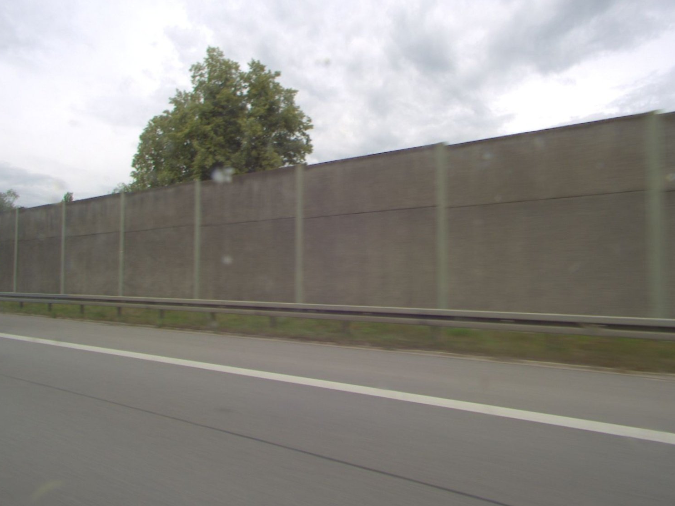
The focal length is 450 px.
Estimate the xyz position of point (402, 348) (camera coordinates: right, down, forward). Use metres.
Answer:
(1.24, 1.76, 8.47)

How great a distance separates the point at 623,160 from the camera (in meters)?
8.57

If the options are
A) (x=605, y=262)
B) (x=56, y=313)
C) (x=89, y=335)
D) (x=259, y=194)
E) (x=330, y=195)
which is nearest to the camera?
(x=605, y=262)

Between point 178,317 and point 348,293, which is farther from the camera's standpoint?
point 178,317

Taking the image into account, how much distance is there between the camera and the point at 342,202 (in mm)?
11609

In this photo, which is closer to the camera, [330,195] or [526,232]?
[526,232]

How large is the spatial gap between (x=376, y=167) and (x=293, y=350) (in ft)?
16.8

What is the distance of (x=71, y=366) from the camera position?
6.82 meters

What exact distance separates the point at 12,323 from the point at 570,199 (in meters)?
14.5

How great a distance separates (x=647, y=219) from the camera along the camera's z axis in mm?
8330

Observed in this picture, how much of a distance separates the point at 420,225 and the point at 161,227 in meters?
9.29

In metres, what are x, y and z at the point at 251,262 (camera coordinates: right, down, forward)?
(-2.54, 0.28, 13.08)

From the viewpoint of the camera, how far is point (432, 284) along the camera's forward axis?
10282mm

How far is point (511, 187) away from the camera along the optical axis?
955cm

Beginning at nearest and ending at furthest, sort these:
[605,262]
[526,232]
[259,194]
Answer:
[605,262], [526,232], [259,194]

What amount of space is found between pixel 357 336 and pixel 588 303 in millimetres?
4523

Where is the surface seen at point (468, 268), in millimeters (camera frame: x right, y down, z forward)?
(2879, 345, 9904)

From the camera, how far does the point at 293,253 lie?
1234cm

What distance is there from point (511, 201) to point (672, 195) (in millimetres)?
2724

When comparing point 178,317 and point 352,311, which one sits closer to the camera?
point 352,311

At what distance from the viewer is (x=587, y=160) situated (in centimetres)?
886

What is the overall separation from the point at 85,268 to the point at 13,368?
12.0m

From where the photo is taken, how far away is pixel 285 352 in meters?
8.05
